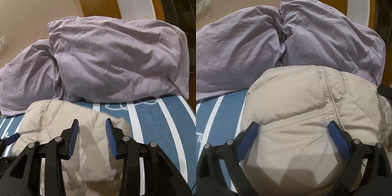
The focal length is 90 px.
Along the camera's viewing axis, the jacket @ (56,120) is 0.16 m out.
Along the camera's viewing axis, the spot at (84,55) is 0.28 m out.
Along the camera's viewing axis, the spot at (123,77) is 0.29 m out.
Along the camera's viewing axis, the spot at (162,54) is 0.25 m out.
Along the camera's viewing axis, the spot at (25,129) is 0.16 m out.
